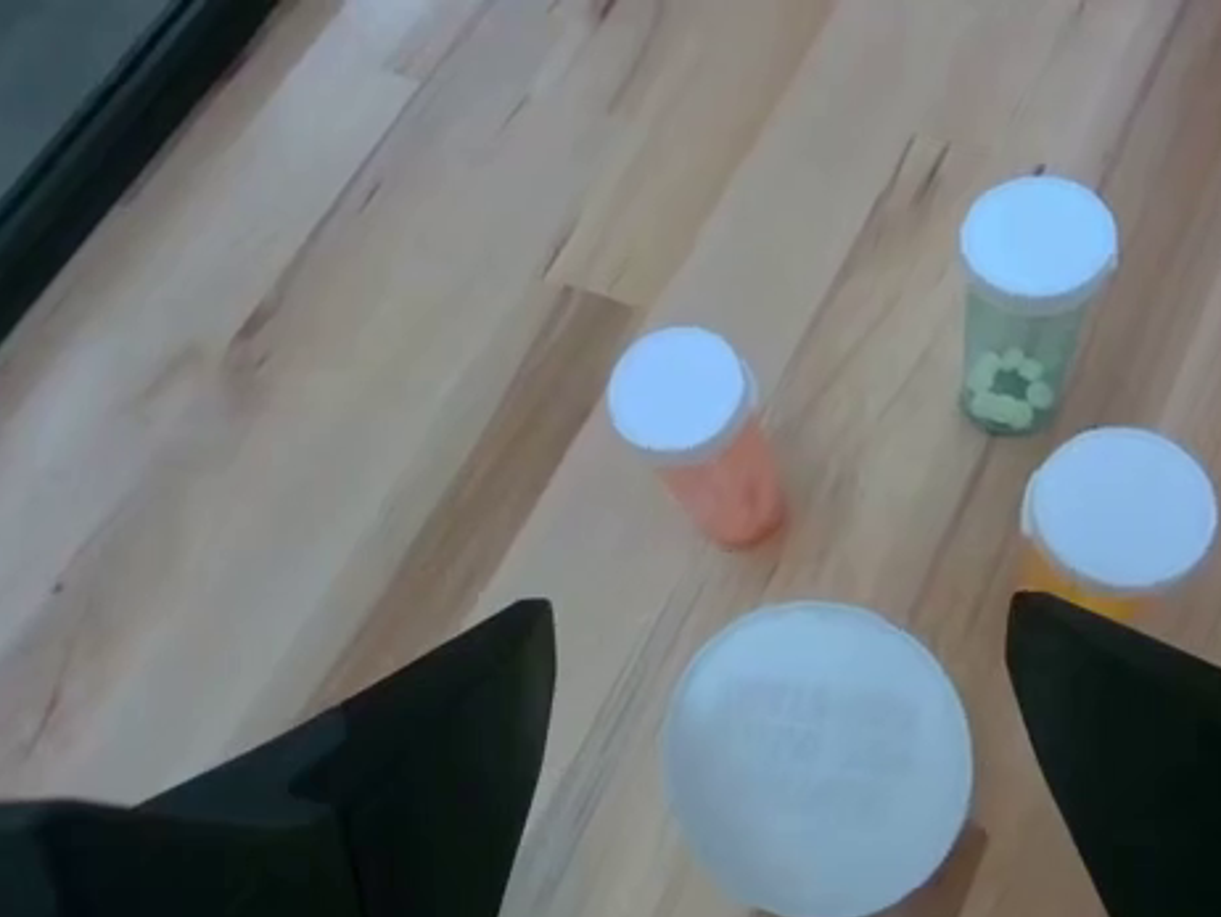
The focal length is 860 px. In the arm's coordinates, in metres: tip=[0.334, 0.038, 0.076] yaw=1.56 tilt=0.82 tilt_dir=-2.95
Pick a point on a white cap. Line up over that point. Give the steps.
White cap: at (815, 717)
Spot straight below the gripper: (795, 673)
Error right in the image ≈ 0.002 m
Error up in the image ≈ -0.007 m
Image right, in the arm's axes = (cos(yaw), sin(yaw)) = (cos(1.56), sin(1.56)) = (0.011, 1.000)
Image up, in the arm's axes = (-sin(yaw), cos(yaw)) = (-1.000, 0.011)
Move = error right × image right + error up × image up = 0.002 × (0.011, 1.000) + (-0.007) × (-1.000, 0.011) = (0.007, 0.002) m
Goal = tip + move = (0.334, 0.038) + (0.007, 0.002) = (0.341, 0.040) m
Distance to move = √(0.007² + 0.002²) = 0.007 m
Lined up before the move (within 0.02 m)? 0.007 < 0.02, so yes
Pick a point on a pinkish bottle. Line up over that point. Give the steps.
Pinkish bottle: at (680, 384)
Spot straight below the gripper: (795, 673)
Error right in the image ≈ -0.020 m
Error up in the image ≈ 0.055 m
Image right, in the arm's axes = (cos(yaw), sin(yaw)) = (cos(1.56), sin(1.56)) = (0.011, 1.000)
Image up, in the arm's axes = (-sin(yaw), cos(yaw)) = (-1.000, 0.011)
Move = error right × image right + error up × image up = -0.020 × (0.011, 1.000) + 0.055 × (-1.000, 0.011) = (-0.055, -0.019) m
Goal = tip + move = (0.334, 0.038) + (-0.055, -0.019) = (0.279, 0.019) m
Distance to move = √((-0.055)² + (-0.019)²) = 0.058 m
Lined up before the move (within 0.02 m)? 0.058 ≥ 0.02, so no
